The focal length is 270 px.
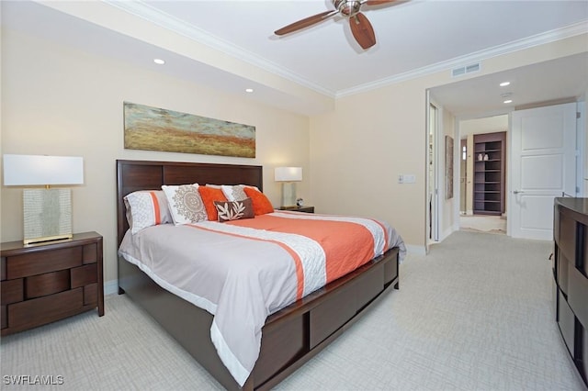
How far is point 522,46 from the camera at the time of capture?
314 cm

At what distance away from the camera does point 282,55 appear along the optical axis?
3.38m

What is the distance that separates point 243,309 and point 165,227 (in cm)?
152

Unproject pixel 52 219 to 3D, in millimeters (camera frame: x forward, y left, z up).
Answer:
(2189, 1992, -201)

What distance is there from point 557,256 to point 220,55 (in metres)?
3.77

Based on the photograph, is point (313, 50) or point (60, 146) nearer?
point (60, 146)

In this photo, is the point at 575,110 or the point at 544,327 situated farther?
the point at 575,110

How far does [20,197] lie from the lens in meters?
2.31

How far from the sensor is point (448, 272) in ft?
10.8

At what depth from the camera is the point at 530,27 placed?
9.37ft

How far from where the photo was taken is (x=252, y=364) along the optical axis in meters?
1.23

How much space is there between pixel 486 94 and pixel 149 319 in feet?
17.9

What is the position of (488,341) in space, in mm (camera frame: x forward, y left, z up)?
(1884, -1381, -1042)

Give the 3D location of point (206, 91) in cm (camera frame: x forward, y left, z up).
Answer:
(359, 119, 141)

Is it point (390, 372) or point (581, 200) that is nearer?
point (390, 372)

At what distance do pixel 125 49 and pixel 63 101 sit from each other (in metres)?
0.76

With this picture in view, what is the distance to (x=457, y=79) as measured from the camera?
3623 mm

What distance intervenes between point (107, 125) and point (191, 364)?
8.17ft

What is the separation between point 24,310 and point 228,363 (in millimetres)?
1815

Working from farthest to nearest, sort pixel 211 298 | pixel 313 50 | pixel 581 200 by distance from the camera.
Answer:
pixel 313 50 → pixel 581 200 → pixel 211 298

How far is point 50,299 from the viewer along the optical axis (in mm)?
2064

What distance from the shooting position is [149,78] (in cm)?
307

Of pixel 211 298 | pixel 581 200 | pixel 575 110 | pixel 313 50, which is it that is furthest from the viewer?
pixel 575 110
